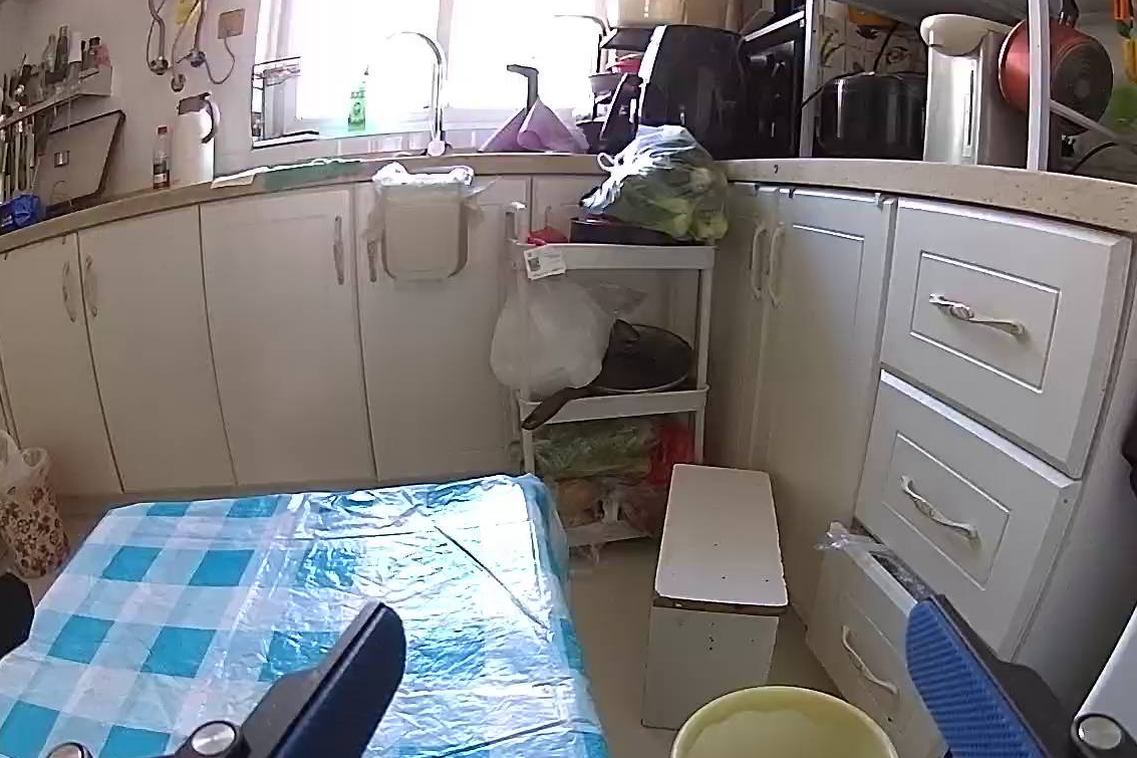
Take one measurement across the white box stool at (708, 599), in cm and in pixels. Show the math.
Real span ≈ 16.5 cm
Opposite edges: (653, 593), (786, 608)
Span in the image = √((786 - 653)² + (608 - 593)²) = 134 px
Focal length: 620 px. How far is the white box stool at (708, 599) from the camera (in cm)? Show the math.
Distance from the camera = focal length · real span / span in the image = 620 · 16.5 / 134 = 76.3 cm
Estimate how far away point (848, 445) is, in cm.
84.4
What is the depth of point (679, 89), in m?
1.197
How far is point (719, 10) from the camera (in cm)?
150.3
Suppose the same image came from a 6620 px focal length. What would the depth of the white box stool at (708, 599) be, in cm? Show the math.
Distance from the camera = focal length · real span / span in the image = 6620 · 16.5 / 134 = 815.1 cm
